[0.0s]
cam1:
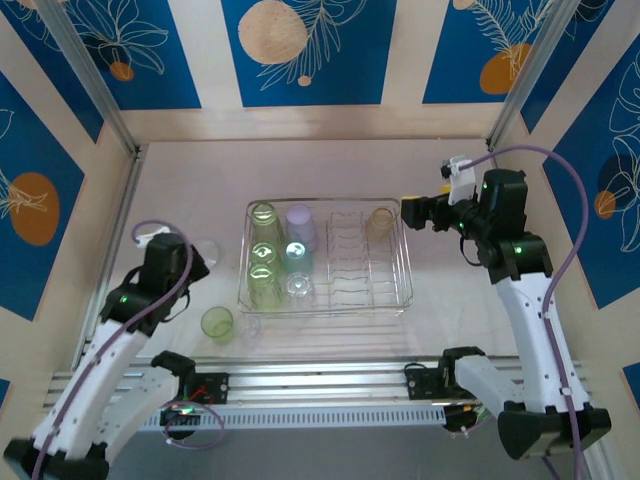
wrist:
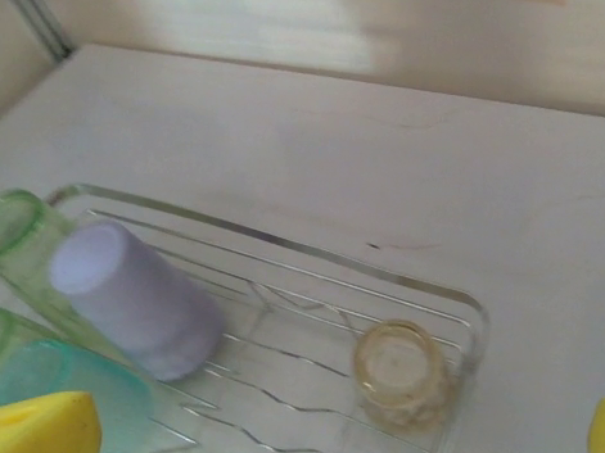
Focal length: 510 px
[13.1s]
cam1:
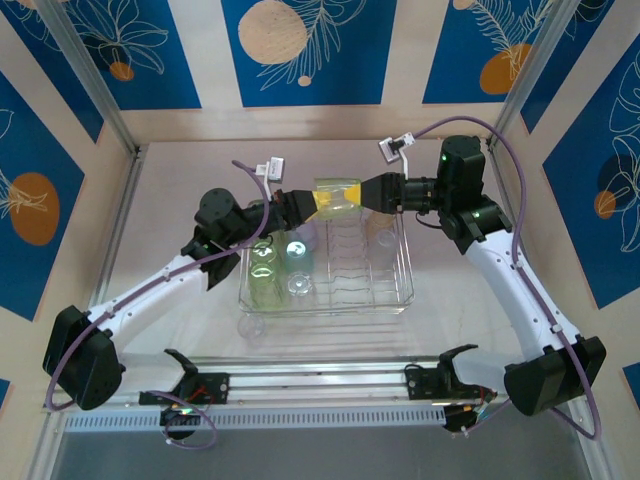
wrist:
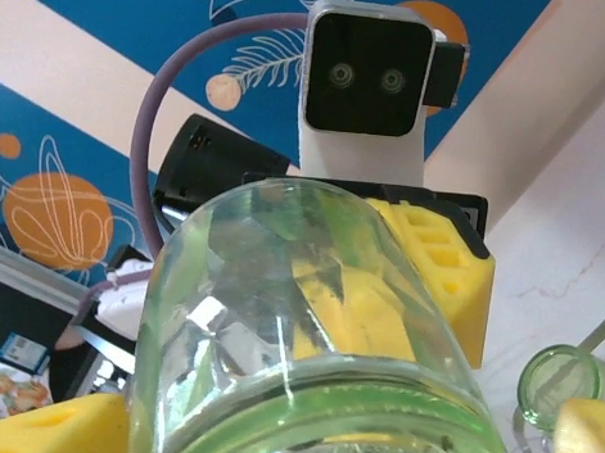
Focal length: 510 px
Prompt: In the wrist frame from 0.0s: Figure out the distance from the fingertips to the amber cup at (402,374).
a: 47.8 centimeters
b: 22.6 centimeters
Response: b

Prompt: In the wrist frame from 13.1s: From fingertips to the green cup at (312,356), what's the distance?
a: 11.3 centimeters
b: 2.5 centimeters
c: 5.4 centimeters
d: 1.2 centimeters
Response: b

